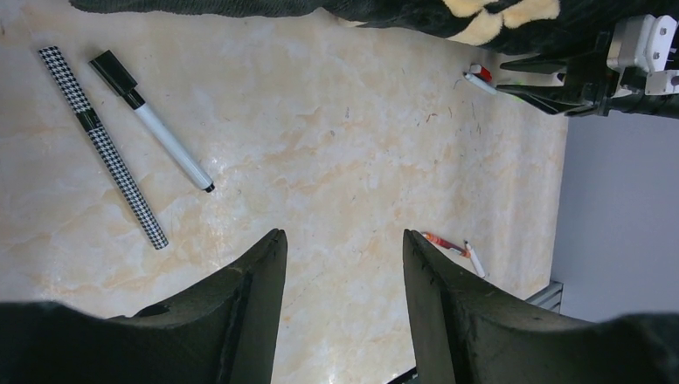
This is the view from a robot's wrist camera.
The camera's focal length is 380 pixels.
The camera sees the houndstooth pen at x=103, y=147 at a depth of 8.8 inches.
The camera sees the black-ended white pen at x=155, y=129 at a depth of 9.3 inches.
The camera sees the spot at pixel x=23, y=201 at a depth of 8.0 inches.
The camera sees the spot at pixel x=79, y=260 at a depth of 8.9 inches.
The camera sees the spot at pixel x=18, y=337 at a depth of 1.3 inches.
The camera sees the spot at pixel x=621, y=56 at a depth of 12.5 inches.
